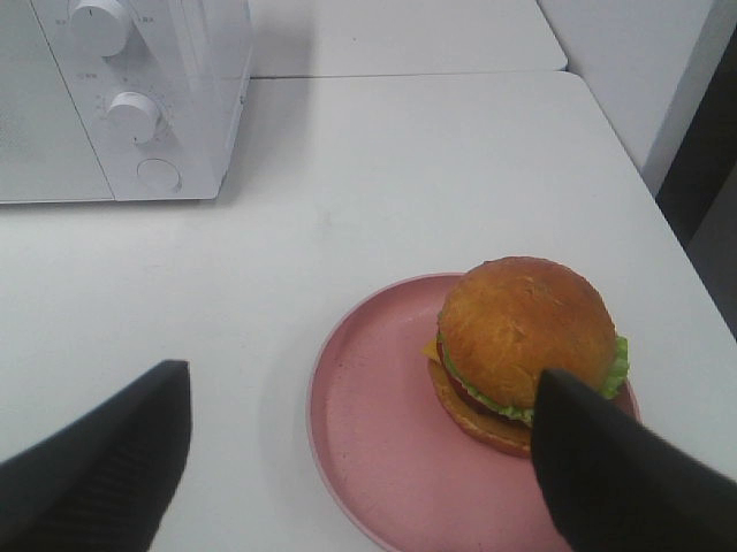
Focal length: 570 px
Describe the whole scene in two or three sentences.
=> A burger with lettuce and cheese sits on the right side of a round pink plate, which rests on a plain white surface. A pale grey panel with round knobs stands at the top left. Two dark gripper fingers reach into view from the bottom left and lower right.
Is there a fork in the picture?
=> No, there is no fork in view.
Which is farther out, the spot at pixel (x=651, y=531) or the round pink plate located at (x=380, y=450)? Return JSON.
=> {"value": "round pink plate located at (x=380, y=450)"}
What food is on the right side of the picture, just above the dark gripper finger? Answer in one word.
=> Burger
